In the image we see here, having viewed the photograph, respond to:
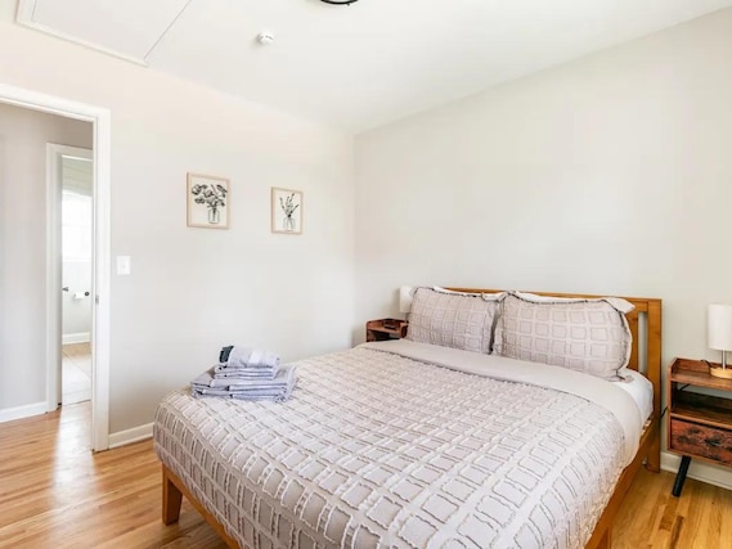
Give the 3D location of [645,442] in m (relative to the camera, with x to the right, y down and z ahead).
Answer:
(1.47, 0.89, 2.02)

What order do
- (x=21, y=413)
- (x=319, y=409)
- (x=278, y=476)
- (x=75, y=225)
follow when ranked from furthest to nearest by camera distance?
(x=75, y=225) → (x=21, y=413) → (x=319, y=409) → (x=278, y=476)

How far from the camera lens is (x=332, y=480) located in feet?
3.42

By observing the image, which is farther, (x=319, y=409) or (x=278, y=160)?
(x=278, y=160)

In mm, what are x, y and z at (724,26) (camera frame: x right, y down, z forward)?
(1874, -1296, 1990)

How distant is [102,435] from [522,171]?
130 inches

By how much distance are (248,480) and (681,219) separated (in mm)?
2477

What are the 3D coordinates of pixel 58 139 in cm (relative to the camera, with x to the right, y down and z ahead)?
(-243, -107, 309)

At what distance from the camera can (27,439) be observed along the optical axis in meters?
2.61

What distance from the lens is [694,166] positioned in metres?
2.07

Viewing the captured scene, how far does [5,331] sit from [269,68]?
109 inches

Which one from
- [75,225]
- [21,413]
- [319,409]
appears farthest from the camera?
[75,225]

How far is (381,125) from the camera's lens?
3682 mm

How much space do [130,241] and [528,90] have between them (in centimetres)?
290

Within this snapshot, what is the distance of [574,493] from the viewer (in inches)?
42.9

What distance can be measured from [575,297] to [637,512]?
1159 mm

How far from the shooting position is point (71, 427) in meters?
2.82

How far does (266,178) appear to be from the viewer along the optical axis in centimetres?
325

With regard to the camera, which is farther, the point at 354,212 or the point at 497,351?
the point at 354,212

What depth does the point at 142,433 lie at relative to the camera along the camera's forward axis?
2.65 meters

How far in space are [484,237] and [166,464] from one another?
244 centimetres

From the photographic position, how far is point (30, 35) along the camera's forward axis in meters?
2.19

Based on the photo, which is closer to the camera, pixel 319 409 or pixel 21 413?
pixel 319 409
